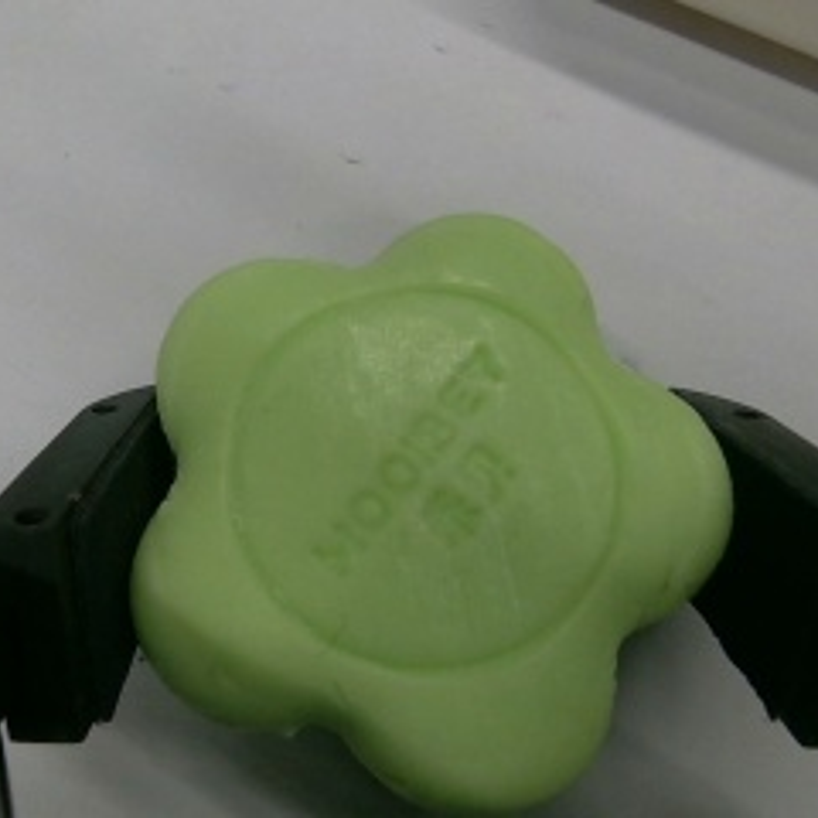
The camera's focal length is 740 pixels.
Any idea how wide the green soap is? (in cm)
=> 5.4
